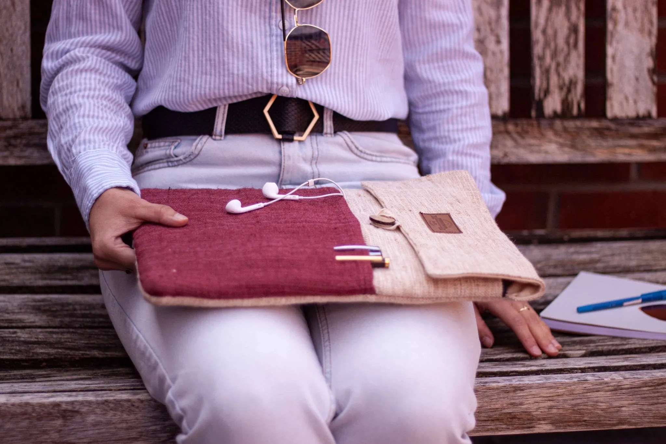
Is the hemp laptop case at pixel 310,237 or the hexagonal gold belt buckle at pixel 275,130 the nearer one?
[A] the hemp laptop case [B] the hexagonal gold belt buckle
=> A
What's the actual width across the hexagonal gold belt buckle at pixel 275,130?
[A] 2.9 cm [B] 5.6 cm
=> B
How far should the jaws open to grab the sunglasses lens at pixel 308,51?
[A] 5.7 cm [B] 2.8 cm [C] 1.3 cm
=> A
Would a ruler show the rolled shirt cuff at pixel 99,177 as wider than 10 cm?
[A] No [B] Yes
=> A
